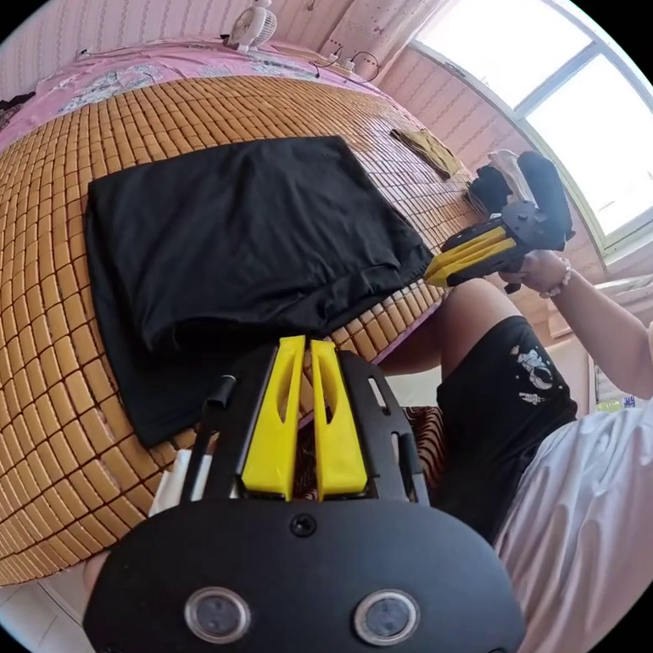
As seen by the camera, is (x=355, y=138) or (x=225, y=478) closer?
(x=225, y=478)

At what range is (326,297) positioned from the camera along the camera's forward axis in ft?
0.96

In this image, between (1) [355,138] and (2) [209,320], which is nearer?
(2) [209,320]

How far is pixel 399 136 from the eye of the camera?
2.098 ft

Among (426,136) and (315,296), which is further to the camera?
(426,136)

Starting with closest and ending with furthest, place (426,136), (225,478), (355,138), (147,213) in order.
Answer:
(225,478)
(147,213)
(355,138)
(426,136)

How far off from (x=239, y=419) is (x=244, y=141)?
488mm

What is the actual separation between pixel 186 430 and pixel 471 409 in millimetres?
381

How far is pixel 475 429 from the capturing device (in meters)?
0.30

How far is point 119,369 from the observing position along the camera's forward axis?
0.17 meters

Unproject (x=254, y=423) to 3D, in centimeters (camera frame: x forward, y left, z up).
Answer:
(7.3, 2.4, -3.2)

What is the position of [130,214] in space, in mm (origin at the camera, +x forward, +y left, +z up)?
(210, 234, 139)

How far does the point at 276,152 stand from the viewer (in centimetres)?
35.2

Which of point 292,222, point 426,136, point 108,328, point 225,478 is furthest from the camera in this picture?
point 426,136

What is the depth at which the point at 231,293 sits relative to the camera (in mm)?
243

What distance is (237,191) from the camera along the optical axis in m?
0.29

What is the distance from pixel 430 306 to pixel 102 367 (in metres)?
0.47

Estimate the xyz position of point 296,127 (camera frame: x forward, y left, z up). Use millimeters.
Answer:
(431, 61, 451)

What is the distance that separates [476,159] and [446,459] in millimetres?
1796

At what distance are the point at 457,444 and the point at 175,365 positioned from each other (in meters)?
0.39

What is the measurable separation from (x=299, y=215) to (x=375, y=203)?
17.4cm

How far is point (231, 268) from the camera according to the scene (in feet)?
0.82

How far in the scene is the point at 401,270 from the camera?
37.4cm
